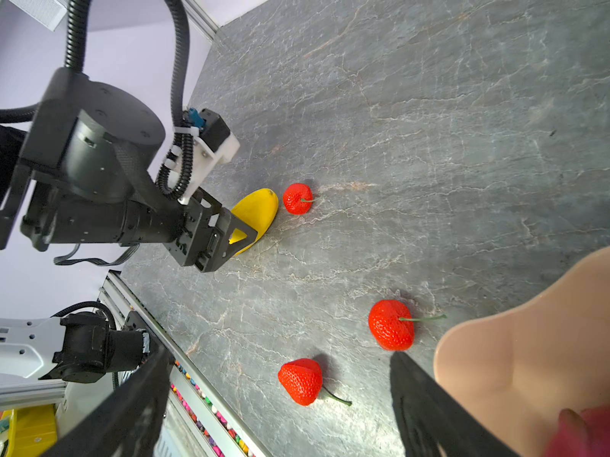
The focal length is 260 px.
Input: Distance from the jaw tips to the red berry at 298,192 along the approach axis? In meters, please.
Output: Roughly 0.242 meters
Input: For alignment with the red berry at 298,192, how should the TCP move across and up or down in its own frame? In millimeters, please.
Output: Right by 29 millimeters; down by 28 millimeters
